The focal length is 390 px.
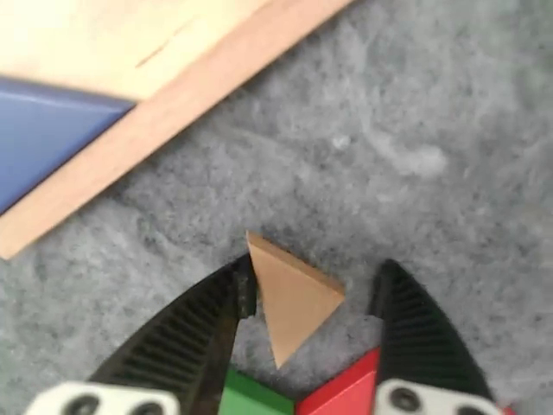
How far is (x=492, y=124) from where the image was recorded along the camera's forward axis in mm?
101

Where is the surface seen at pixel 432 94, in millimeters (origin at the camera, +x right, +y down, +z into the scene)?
(37, -28, 98)

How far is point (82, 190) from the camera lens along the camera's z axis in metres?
0.100

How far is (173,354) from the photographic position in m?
0.086

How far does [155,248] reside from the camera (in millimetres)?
116

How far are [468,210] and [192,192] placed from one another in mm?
79

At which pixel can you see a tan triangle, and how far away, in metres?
[294,297], 0.114 metres

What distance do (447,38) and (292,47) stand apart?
37 millimetres

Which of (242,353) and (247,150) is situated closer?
(247,150)

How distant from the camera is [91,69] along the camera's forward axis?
93 mm

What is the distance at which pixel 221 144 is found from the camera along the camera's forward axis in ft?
0.338

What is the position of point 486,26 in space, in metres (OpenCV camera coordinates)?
(0.047, -0.042, 0.091)

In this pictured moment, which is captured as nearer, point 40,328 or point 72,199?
point 72,199

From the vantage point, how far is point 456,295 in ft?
0.408

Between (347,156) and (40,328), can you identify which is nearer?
(347,156)

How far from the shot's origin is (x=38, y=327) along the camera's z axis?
0.129 meters

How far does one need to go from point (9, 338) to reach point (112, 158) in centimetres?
8.4

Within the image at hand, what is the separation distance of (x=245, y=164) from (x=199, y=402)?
58 mm
